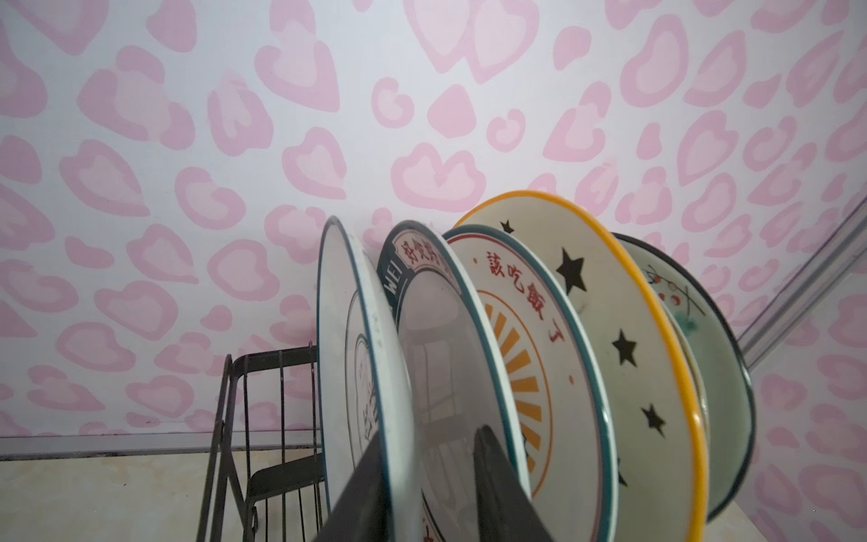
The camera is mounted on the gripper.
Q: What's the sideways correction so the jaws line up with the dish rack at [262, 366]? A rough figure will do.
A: left by 13 cm
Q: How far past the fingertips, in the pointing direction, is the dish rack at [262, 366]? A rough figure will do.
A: 12 cm
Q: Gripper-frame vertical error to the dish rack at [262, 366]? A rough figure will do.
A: down by 8 cm
